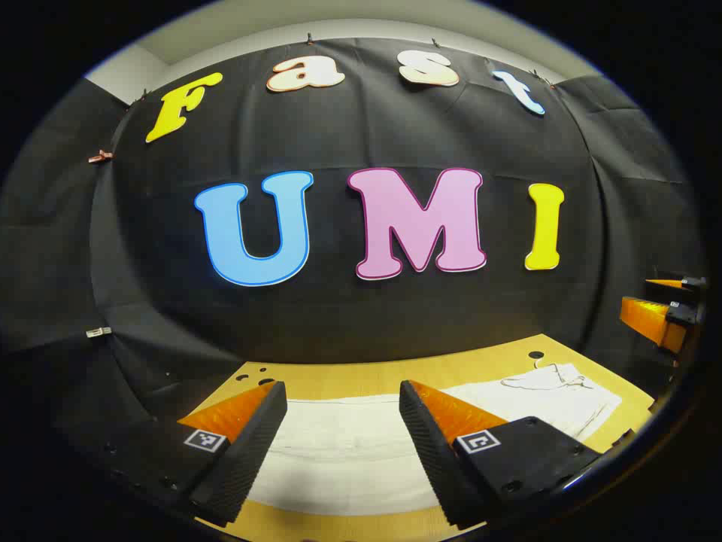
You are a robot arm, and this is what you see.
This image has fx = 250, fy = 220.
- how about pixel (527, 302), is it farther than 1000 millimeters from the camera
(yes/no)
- no
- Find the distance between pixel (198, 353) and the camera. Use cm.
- I'd estimate 64.3 centimeters.
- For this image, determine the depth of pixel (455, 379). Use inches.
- Pixel (455, 379) sits about 21.6 inches away.
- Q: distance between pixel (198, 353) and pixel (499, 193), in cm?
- That's roughly 108.3 centimeters.
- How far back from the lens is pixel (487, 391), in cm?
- Its depth is about 46.1 centimeters.
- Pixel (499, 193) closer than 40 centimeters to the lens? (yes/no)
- no
